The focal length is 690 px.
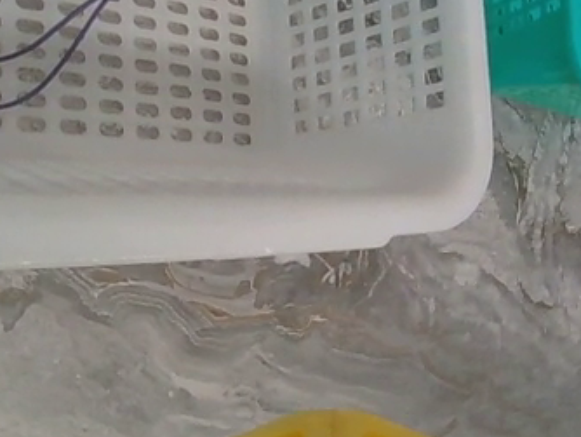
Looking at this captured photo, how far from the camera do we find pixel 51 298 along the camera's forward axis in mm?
267

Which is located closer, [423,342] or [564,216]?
[423,342]

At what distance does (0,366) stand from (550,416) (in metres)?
0.352

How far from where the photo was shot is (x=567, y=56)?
1.089 ft

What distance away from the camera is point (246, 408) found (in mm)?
315

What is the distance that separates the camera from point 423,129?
27.5 centimetres

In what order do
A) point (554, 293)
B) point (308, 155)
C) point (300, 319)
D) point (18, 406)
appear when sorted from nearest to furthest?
1. point (18, 406)
2. point (308, 155)
3. point (300, 319)
4. point (554, 293)

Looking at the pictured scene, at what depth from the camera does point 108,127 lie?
28.5 cm

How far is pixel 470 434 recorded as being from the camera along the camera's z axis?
0.405 metres

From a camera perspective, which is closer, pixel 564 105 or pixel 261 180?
pixel 261 180

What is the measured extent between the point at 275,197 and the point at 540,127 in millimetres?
330

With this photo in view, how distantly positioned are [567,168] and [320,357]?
263 mm

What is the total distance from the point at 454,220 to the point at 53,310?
0.514ft

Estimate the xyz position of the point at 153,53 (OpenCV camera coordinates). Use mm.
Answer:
(-58, -71, 293)

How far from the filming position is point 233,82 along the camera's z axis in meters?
0.317

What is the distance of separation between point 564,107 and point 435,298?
0.167 meters

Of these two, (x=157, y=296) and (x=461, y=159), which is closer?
(x=461, y=159)

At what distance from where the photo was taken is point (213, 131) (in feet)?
1.022

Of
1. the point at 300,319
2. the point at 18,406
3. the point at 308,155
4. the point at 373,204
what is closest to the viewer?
the point at 373,204

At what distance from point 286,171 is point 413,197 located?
10.0cm

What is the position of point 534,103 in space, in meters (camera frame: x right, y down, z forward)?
(0.168, -0.079, 0.458)

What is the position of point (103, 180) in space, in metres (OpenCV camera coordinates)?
(-0.076, -0.016, 0.282)

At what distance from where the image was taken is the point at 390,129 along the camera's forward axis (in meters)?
0.286
